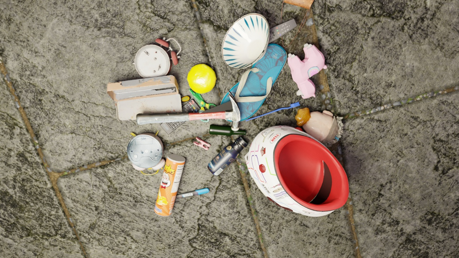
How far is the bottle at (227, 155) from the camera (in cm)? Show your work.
Edges: (245, 138), (211, 172)
Real size ~ 16.4 cm
Size in pixels = sqrt((245 - 211)**2 + (172 - 138)**2) = 48 px
Focal length ~ 330 px
Distance = focal length * real size / size in pixels = 330 * 16.4 / 48 = 112.7 cm
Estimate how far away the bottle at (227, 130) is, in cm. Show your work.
Edges: (209, 129), (246, 132)
Real size ~ 12.4 cm
Size in pixels = sqrt((246 - 209)**2 + (132 - 129)**2) = 37 px
Distance = focal length * real size / size in pixels = 330 * 12.4 / 37 = 110.6 cm
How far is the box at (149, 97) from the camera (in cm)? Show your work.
Edges: (108, 94), (177, 83)
Real size ~ 22.2 cm
Size in pixels = sqrt((177 - 108)**2 + (94 - 83)**2) = 70 px
Distance = focal length * real size / size in pixels = 330 * 22.2 / 70 = 104.7 cm
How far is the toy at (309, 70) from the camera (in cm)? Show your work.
Edges: (307, 43), (307, 98)
Real size ~ 17.5 cm
Size in pixels = 98 - 43 = 55 px
Distance = focal length * real size / size in pixels = 330 * 17.5 / 55 = 105.0 cm
